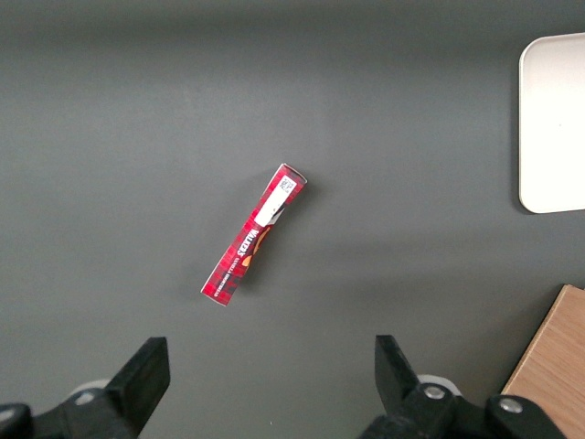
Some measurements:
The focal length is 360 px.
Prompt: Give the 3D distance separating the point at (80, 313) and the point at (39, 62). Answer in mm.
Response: The distance is about 393 millimetres.

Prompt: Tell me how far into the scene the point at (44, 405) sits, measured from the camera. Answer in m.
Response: Roughly 0.643 metres from the viewpoint.

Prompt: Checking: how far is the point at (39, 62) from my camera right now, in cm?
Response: It's 52.2 centimetres away.

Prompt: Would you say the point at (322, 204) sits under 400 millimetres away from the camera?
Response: no

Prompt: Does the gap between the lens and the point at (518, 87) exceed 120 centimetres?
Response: no

